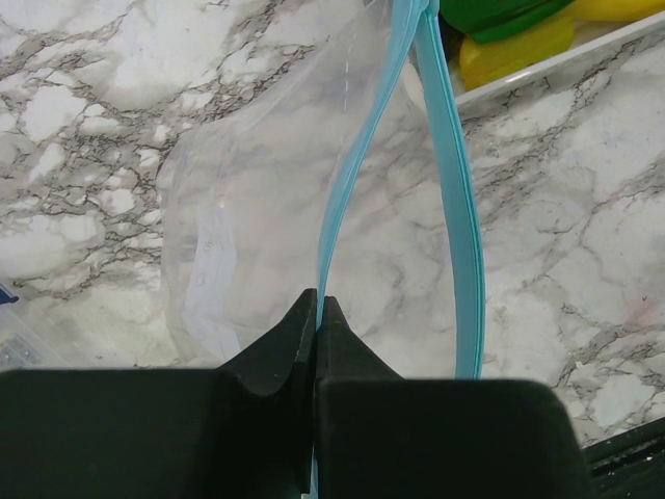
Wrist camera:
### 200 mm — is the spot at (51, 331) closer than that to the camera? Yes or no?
no

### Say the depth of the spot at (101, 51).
approx. 349 mm

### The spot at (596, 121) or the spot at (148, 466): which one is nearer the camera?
the spot at (148, 466)

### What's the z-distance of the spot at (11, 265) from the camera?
approx. 356 mm

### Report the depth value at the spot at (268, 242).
approx. 353 mm

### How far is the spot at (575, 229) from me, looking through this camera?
approx. 354 mm

